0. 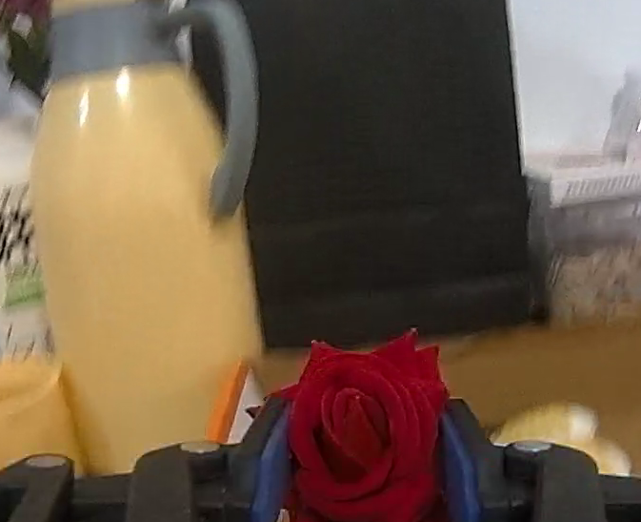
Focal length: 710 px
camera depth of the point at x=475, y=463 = 114mm
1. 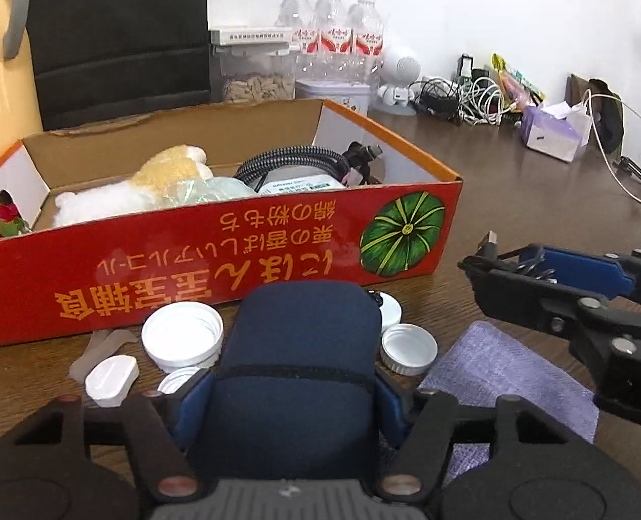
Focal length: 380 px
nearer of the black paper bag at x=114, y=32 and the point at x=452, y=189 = the point at x=452, y=189
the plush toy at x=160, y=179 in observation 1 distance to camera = 226mm
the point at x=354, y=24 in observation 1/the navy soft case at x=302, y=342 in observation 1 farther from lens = the point at x=354, y=24 in observation 1
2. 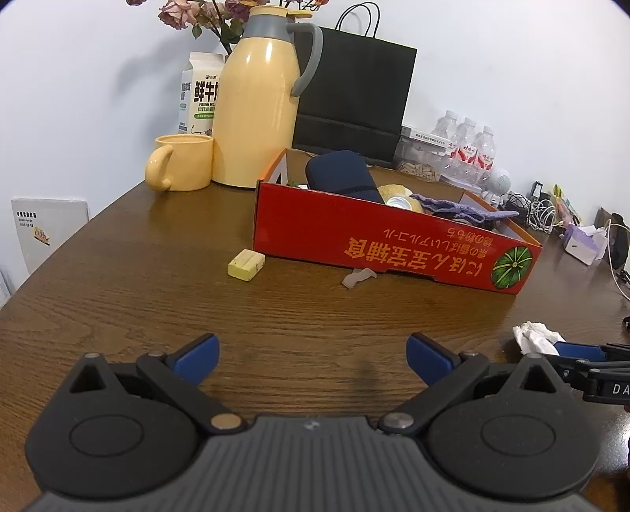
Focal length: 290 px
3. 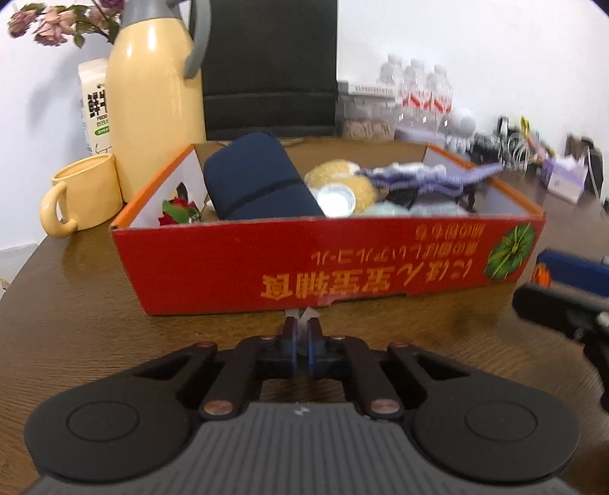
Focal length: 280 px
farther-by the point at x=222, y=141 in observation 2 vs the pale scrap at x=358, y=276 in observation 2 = 149mm
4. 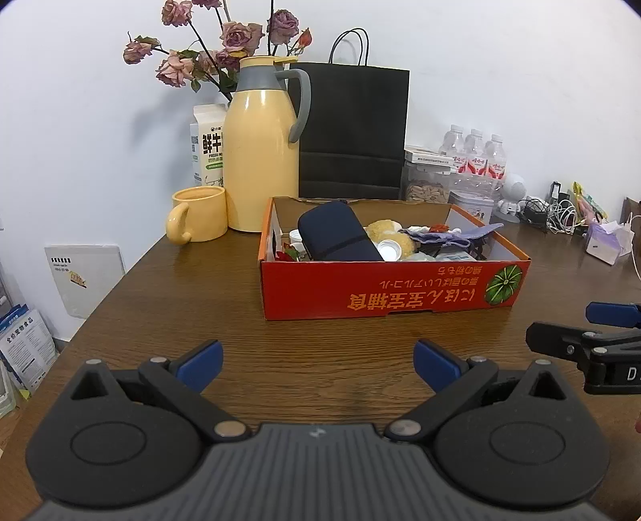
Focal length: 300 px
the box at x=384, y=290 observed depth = 304mm
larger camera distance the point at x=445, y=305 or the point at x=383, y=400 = the point at x=445, y=305
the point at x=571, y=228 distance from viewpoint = 668mm
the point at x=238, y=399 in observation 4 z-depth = 220mm
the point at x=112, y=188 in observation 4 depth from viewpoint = 722mm
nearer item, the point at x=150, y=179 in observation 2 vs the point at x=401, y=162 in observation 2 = the point at x=150, y=179 in observation 2
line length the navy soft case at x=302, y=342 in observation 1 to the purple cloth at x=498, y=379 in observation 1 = 110mm
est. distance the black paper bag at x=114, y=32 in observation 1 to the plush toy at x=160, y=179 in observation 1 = 324mm
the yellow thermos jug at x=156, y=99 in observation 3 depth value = 272mm
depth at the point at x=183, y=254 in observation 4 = 442mm
